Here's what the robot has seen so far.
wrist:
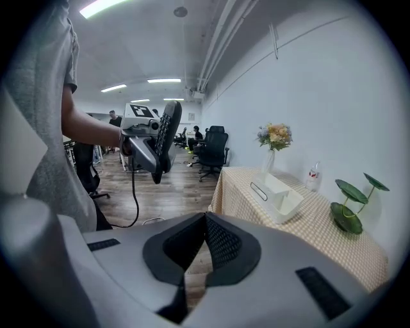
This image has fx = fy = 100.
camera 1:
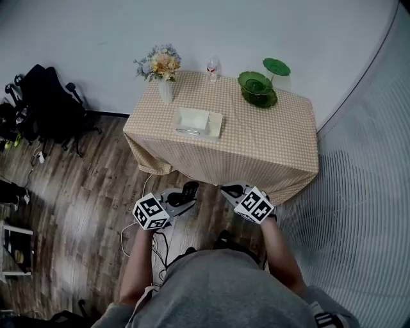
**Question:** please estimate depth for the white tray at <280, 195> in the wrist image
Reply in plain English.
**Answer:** From the lens, the white tray at <280, 195> in the wrist image is about 0.32 metres away.

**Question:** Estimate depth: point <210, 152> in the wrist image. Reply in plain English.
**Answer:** Point <210, 152> in the wrist image appears at a camera distance of 2.19 metres.

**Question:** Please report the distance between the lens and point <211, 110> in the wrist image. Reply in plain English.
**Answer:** From the lens, point <211, 110> in the wrist image is about 3.51 metres away.

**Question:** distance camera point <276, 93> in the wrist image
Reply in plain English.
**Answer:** The depth of point <276, 93> in the wrist image is 0.77 metres.

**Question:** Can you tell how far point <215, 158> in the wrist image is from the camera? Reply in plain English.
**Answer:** Measured from the camera, point <215, 158> in the wrist image is 2.14 metres away.

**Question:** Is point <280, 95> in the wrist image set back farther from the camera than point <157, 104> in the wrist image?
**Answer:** No.

